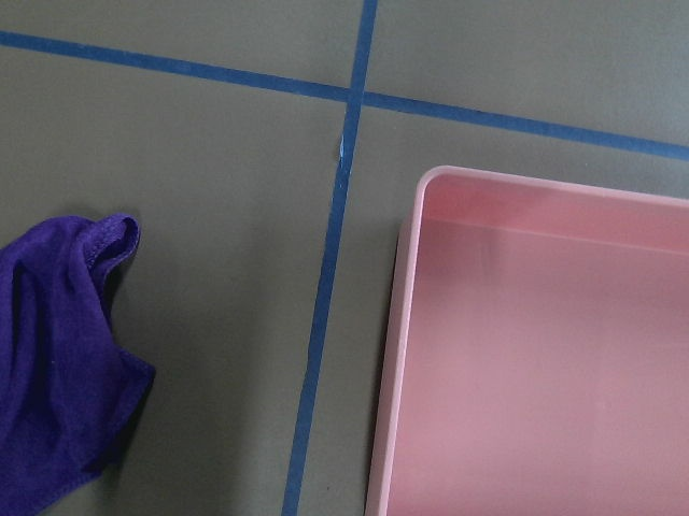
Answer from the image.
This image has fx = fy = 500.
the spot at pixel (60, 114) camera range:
33.7 centimetres
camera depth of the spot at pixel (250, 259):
33.8 centimetres
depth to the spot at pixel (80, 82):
33.9 centimetres
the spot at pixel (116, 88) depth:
34.0 centimetres
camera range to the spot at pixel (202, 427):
33.1 centimetres
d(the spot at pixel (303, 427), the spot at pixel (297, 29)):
27.4 centimetres
